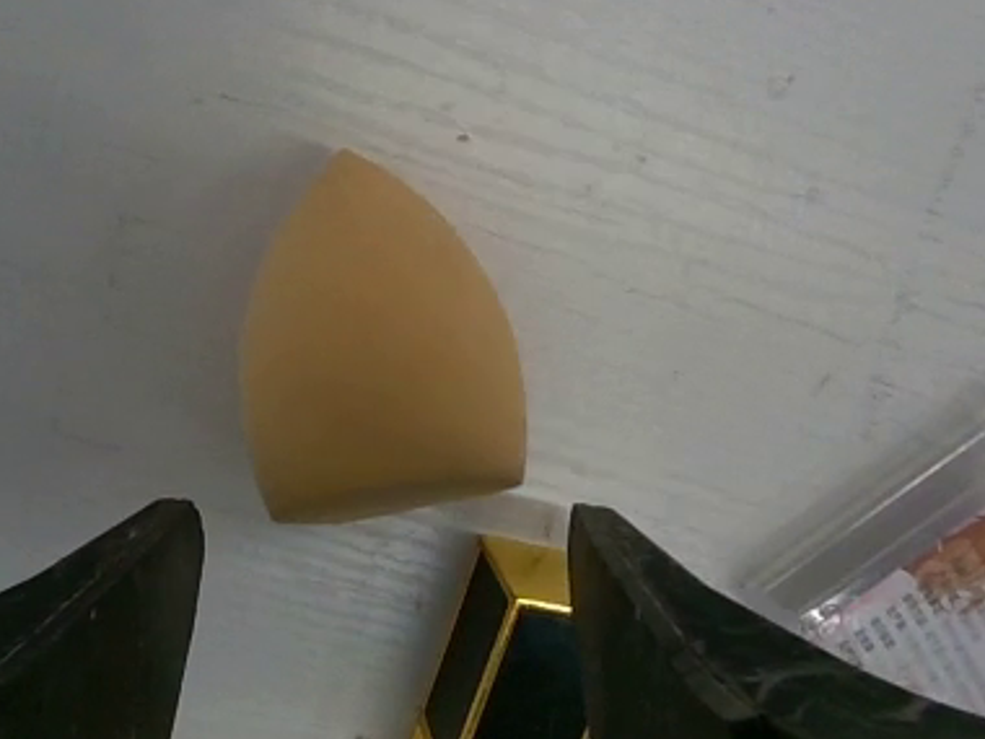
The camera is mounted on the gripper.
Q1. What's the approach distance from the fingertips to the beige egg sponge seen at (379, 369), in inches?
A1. 0.4 inches

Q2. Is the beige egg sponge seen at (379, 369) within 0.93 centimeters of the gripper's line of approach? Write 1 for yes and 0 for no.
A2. 0

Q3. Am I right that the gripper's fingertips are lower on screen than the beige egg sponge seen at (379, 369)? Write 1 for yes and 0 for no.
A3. 1

